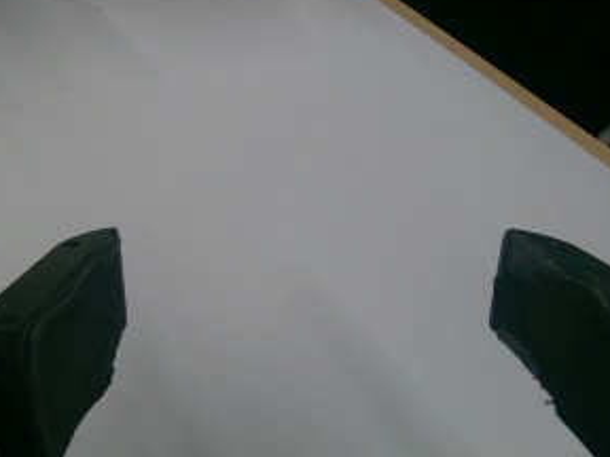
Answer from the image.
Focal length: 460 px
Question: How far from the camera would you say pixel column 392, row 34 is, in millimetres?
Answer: 422 millimetres.

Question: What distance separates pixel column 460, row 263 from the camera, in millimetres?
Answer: 242 millimetres.

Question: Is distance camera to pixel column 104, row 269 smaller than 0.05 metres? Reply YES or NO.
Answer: NO.

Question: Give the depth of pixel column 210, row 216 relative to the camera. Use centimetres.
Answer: 20 centimetres.

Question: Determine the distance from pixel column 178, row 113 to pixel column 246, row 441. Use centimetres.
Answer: 17 centimetres.

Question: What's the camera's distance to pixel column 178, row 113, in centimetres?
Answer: 24 centimetres.

